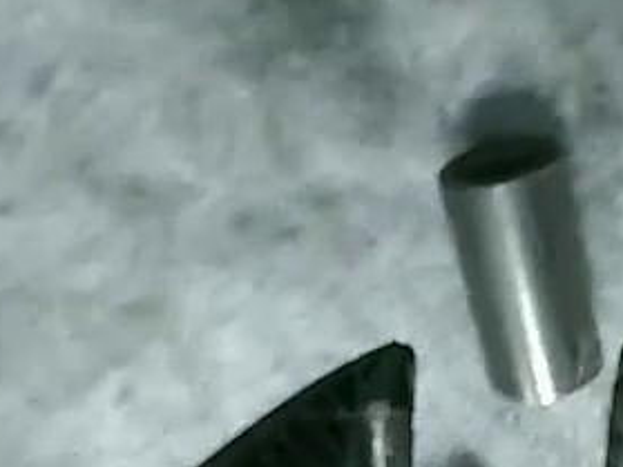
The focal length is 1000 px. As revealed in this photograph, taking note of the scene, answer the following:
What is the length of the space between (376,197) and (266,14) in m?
0.03

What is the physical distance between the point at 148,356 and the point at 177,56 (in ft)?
0.15

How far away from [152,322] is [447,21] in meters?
0.06

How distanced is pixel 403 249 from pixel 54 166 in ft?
0.16

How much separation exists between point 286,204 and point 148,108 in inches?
0.90

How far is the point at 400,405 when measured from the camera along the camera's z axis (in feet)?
0.37

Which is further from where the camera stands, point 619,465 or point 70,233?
point 70,233

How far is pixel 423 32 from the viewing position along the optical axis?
13.7cm

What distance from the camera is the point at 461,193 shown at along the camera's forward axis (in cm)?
13.4

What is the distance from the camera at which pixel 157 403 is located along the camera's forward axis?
0.16 m

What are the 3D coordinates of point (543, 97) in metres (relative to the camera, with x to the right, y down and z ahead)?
(0.032, -0.019, 0.139)

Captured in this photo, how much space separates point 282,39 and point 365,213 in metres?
0.03

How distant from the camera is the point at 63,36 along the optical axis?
0.14 m

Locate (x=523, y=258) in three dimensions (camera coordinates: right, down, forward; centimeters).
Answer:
(2.9, 0.3, 13.5)

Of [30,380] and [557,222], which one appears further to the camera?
[30,380]

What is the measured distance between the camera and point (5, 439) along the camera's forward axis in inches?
6.39

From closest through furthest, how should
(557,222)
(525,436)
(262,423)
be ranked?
1. (262,423)
2. (557,222)
3. (525,436)

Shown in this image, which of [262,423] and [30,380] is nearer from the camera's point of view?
[262,423]

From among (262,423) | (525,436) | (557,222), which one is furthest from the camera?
(525,436)

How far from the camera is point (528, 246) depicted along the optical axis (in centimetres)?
13.5

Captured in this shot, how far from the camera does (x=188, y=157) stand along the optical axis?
0.14 meters

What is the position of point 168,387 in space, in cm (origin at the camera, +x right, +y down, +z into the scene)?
(-2.1, 2.3, 15.8)

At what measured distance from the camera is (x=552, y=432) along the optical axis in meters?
0.16
